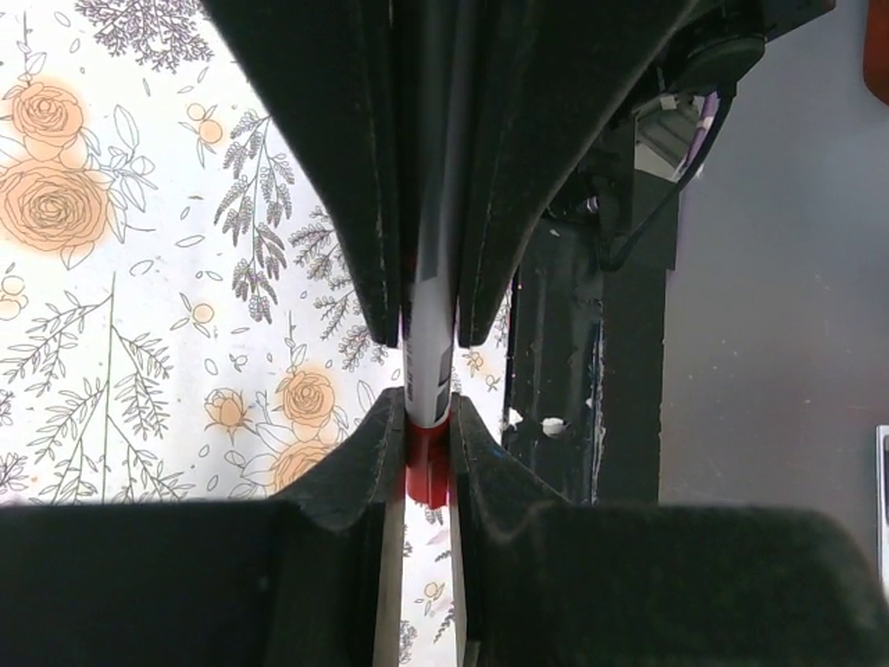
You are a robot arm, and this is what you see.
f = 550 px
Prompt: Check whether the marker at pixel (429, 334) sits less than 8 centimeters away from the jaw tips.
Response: yes

